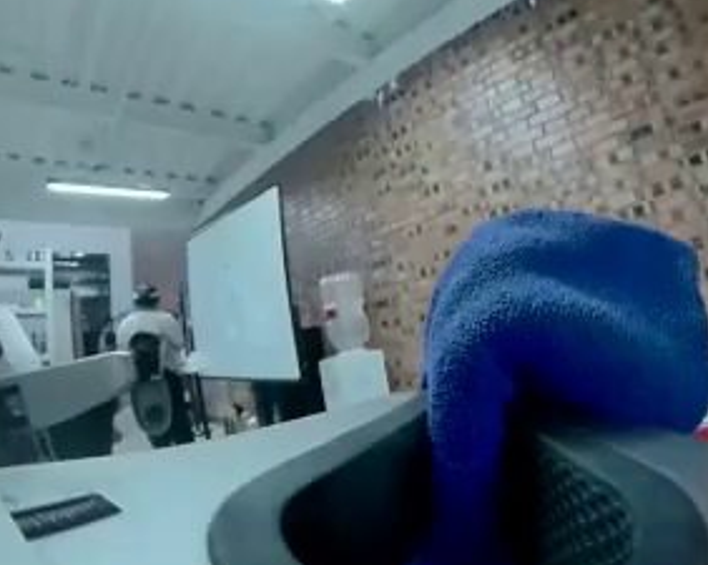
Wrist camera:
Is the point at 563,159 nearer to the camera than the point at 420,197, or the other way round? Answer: The point at 563,159
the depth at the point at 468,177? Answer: 209 cm
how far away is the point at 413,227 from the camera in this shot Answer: 247 cm
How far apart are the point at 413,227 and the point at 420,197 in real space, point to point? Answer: 21 cm
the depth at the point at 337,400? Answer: 253 cm
